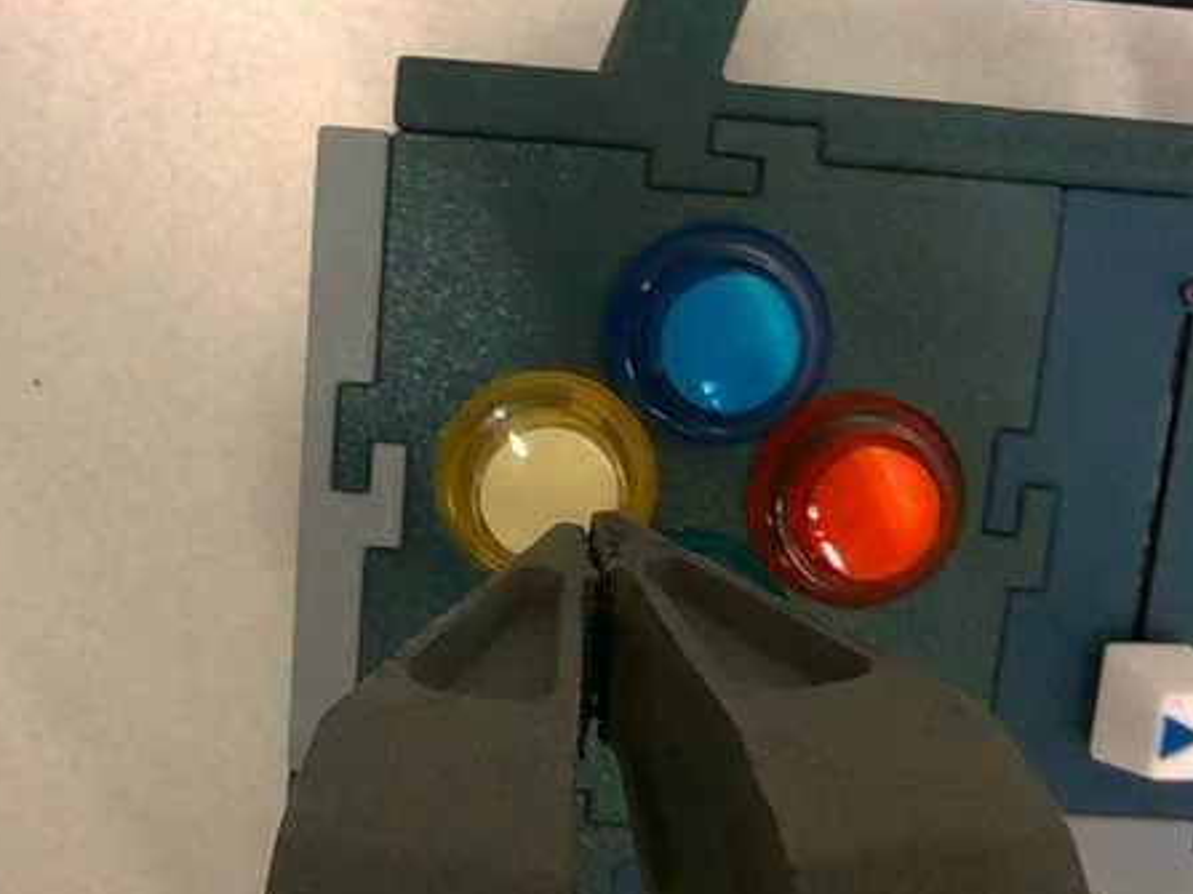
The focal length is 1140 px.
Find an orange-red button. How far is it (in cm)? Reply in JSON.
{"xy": [860, 497], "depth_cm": 16.3}
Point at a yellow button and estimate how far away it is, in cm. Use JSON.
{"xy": [548, 468], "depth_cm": 16.2}
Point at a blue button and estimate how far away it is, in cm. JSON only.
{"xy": [719, 332], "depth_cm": 16.0}
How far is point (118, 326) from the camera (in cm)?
25.1
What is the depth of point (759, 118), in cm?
16.4
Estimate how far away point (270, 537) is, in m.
0.259
